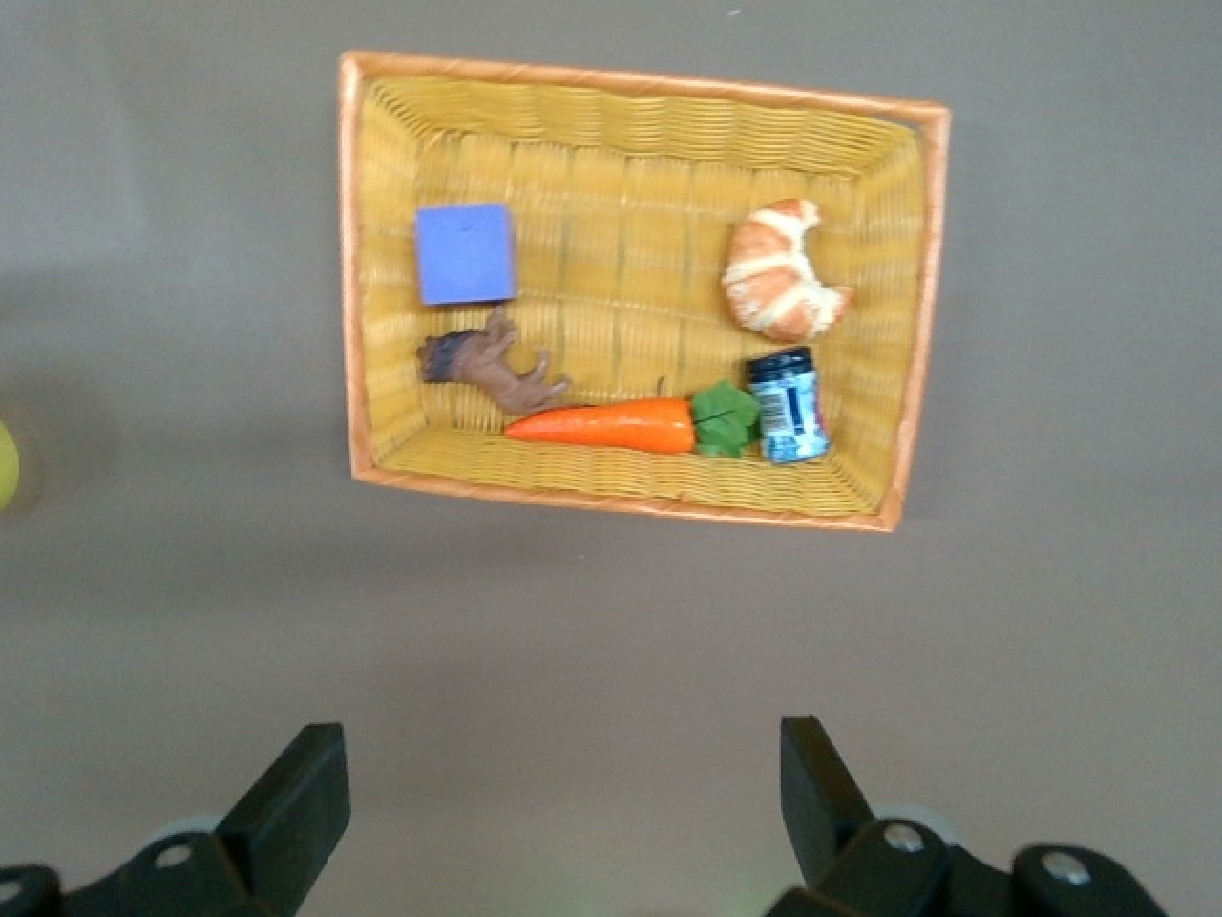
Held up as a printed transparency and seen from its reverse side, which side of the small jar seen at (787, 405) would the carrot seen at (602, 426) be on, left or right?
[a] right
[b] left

a

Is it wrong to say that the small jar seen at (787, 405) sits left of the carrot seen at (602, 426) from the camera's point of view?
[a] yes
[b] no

a

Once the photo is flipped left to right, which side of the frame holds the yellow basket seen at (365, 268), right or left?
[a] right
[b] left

a

